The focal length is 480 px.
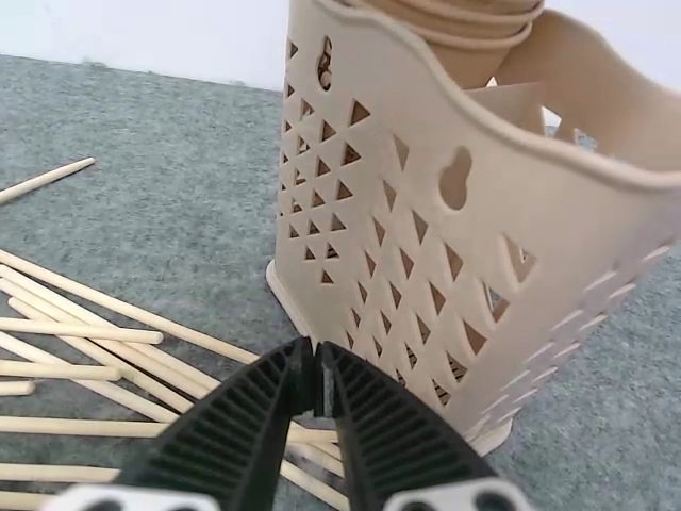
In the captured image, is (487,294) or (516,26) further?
(516,26)

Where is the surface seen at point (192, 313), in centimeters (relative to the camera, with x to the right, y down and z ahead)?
(-7.9, 2.8, 23.8)

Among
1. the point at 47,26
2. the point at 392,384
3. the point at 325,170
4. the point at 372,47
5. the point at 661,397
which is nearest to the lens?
the point at 392,384

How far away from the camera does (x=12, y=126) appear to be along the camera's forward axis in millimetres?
317

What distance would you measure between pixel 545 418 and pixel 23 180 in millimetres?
315

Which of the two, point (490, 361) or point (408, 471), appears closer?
point (408, 471)

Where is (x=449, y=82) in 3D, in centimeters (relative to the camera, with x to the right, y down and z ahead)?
(2.3, -4.1, 11.5)

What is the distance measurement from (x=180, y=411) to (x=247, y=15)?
0.314 metres

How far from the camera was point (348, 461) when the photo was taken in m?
0.091

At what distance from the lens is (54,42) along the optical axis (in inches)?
15.09

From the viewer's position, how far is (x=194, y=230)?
0.916 ft

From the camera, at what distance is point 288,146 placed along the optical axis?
0.652 ft

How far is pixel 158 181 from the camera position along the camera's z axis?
0.999 feet

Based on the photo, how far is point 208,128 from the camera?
0.358 metres

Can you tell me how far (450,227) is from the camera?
0.129 metres

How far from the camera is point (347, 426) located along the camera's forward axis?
0.318 feet

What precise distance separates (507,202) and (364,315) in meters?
0.089

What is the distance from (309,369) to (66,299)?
0.158m

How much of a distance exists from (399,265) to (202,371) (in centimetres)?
11.3

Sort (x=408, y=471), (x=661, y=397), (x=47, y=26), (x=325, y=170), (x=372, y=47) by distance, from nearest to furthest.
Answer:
(x=408, y=471), (x=372, y=47), (x=325, y=170), (x=661, y=397), (x=47, y=26)

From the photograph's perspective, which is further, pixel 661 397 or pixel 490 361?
pixel 661 397

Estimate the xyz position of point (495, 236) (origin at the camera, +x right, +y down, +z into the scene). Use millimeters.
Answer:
(35, -5, 117)

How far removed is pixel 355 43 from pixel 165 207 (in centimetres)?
18.9
